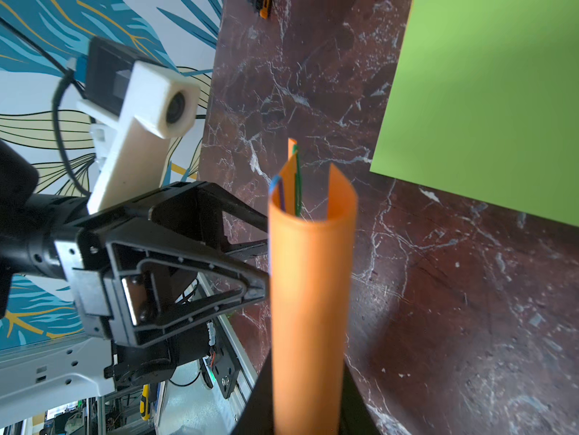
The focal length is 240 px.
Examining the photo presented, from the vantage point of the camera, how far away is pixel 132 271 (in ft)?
0.406

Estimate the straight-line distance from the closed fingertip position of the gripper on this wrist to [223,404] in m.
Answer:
0.421

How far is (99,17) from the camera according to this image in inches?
17.10

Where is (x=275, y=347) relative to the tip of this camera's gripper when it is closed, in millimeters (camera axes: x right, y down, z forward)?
(-8, -26, -47)

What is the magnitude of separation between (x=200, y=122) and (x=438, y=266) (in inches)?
22.68

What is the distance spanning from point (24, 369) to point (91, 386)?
72 millimetres

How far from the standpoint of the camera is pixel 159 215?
0.156 m

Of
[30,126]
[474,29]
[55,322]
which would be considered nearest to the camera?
[474,29]

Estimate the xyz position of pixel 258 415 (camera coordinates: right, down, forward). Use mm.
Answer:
(-8, 47, 63)

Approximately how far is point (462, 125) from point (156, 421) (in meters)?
0.972

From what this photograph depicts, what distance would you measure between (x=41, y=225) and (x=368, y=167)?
23.5 cm

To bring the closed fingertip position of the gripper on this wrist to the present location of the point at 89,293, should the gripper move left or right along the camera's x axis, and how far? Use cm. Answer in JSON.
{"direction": "left", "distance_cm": 10.8}

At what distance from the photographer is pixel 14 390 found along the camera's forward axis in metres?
0.288

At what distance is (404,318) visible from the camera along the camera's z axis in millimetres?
184

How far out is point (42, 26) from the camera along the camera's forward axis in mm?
405

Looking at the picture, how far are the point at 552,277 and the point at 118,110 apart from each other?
24.4cm

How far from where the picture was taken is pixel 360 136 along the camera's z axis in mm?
216

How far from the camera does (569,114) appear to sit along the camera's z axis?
11.7 centimetres

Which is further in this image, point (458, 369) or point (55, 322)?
point (55, 322)

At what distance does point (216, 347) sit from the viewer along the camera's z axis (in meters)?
0.427

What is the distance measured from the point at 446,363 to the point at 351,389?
0.451ft

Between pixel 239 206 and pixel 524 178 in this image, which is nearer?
pixel 524 178

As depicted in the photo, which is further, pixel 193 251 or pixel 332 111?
pixel 332 111

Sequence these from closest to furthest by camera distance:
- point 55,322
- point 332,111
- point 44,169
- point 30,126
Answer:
point 332,111 < point 30,126 < point 44,169 < point 55,322

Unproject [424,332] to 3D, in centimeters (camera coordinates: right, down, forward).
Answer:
(9.9, 7.8, 17.3)

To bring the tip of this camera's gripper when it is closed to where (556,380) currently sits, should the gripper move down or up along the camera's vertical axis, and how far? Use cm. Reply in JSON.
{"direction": "down", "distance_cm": 3.0}

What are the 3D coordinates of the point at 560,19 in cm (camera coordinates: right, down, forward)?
(14.2, -9.6, 11.9)
